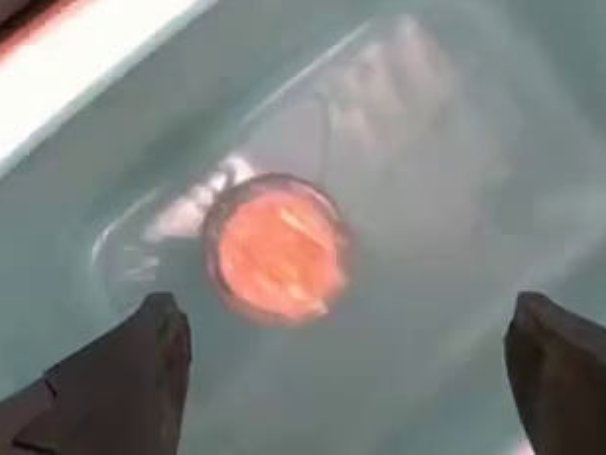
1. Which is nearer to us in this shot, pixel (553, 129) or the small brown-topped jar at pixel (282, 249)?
the small brown-topped jar at pixel (282, 249)
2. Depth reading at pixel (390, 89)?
roughly 0.21 m
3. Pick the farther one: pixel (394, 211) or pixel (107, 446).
pixel (394, 211)
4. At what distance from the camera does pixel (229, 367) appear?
roughly 0.21 m
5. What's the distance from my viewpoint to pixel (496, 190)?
roughly 0.22 m
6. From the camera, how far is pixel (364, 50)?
roughly 0.21 m
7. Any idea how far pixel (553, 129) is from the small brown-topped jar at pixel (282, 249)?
roughly 0.12 m
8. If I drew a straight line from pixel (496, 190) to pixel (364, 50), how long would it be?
roughly 0.06 m
